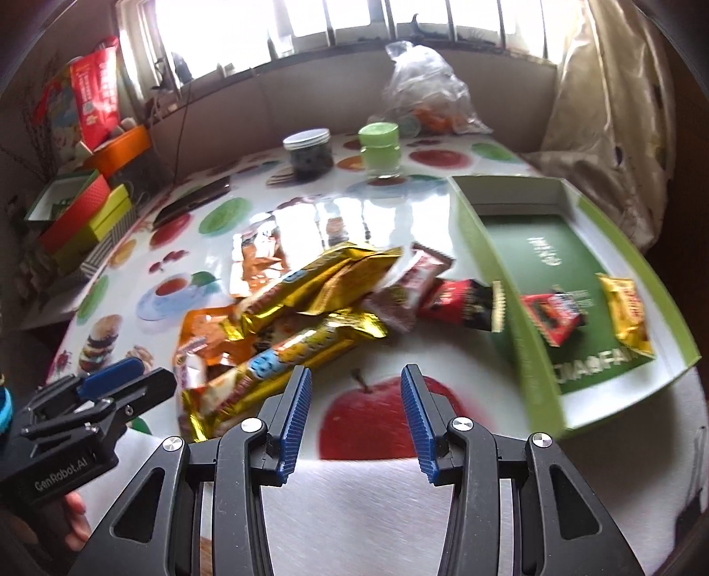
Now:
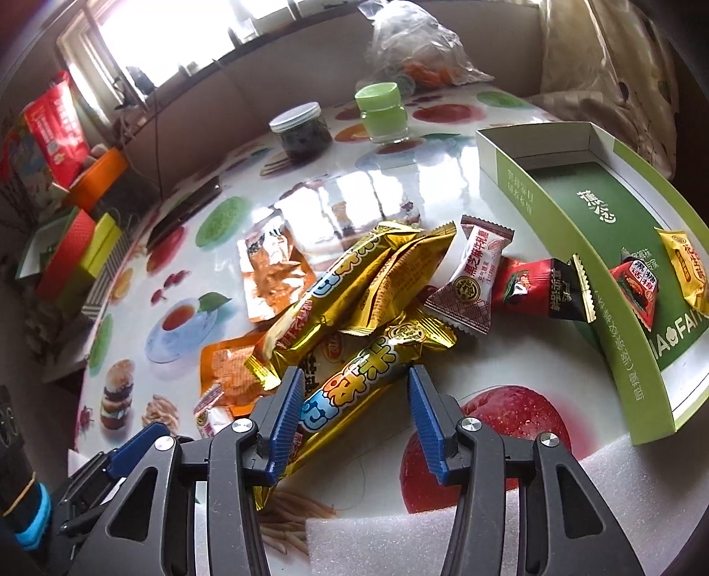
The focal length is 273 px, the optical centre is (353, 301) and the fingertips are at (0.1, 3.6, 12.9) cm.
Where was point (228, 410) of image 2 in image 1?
[203, 359]
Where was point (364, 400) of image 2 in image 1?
[305, 361]
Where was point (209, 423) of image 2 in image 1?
[185, 364]
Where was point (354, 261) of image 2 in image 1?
[319, 262]
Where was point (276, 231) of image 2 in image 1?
[268, 232]
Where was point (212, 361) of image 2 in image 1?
[193, 322]
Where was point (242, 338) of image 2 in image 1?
[221, 308]
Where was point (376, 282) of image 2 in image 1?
[331, 280]
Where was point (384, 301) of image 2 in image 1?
[333, 294]
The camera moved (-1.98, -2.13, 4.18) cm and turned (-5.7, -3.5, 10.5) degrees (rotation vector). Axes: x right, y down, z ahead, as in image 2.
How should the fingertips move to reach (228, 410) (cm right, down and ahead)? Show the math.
In image 1: (203, 359)
Lens distortion: large, but it mostly cancels out here
Without the rotation = (203, 359) rotated by (5.7, 3.5, -10.5) degrees = (237, 353)
Shift in y = 353 - 410 = -57 px
Pixels from centre = 353 - 301 = 52 px
Depth = (focal length * move down - pixels from centre * move ahead) / shift = (273 * (-2.13) - 52 * 4.18) / (-57) = (-581.49 - 217.36) / (-57) = -798.85 / (-57) = 14.0 cm
Right of the camera ~ -7.4 cm
Down from the camera ~ 6.5 cm
Offset = (right, down, depth) - fingertips = (-7.4, 6.5, 14.0) - (0.1, 3.6, 12.9) = (-7.5, 2.9, 1.1) cm
Would the fingertips close on that exact spot? no
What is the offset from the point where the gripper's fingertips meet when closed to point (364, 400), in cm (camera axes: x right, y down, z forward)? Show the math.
In image 1: (305, 361)
Lens distortion: small
Without the rotation = (305, 361) rotated by (5.7, 3.5, -10.5) degrees = (332, 339)
Shift in y = 339 - 400 = -61 px
Pixels from centre = 339 - 301 = 38 px
Depth = (focal length * move down - pixels from centre * move ahead) / shift = (273 * (-2.13) - 38 * 4.18) / (-61) = (-581.49 - 158.84) / (-61) = -740.33 / (-61) = 12.1 cm
Right of the camera ~ 0.5 cm
Down from the camera ~ 4.6 cm
Offset = (right, down, depth) - fingertips = (0.5, 4.6, 12.1) - (0.1, 3.6, 12.9) = (0.4, 1.0, -0.8) cm
Would the fingertips close on that exact spot? yes
